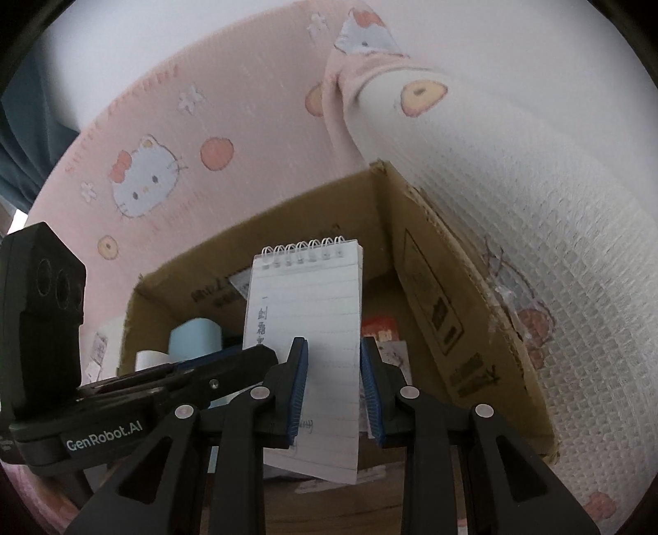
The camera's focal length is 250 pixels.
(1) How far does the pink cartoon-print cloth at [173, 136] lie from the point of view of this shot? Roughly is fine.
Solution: 34 centimetres.
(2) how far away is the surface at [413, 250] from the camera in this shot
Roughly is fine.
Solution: 20 centimetres.
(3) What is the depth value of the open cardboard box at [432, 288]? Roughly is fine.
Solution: 18 centimetres.
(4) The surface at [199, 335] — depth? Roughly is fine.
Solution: 22 centimetres.
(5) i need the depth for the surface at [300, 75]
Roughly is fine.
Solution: 32 centimetres.
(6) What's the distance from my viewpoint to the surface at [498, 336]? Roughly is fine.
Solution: 10 centimetres.
